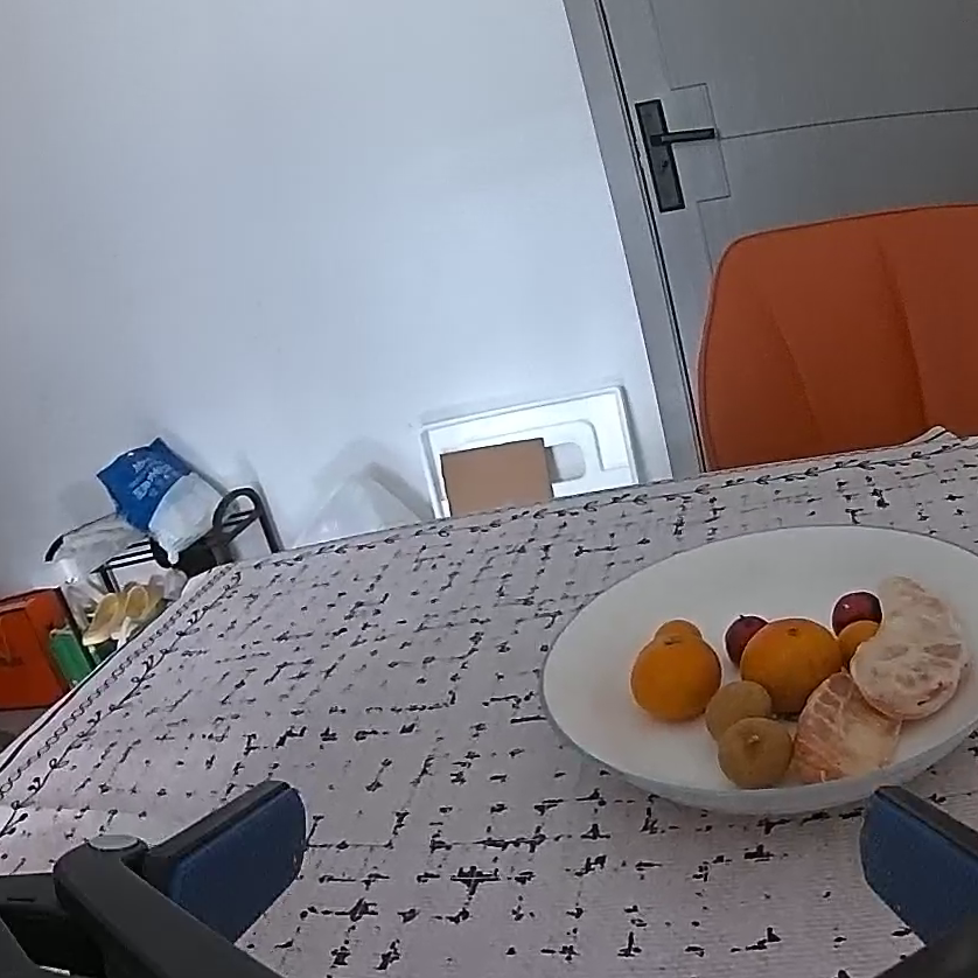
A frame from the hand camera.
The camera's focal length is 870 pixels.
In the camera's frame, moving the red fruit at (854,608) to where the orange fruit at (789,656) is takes 3.9 centimeters left, 1.8 centimeters down and 3.5 centimeters back.
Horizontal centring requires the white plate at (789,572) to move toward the left.
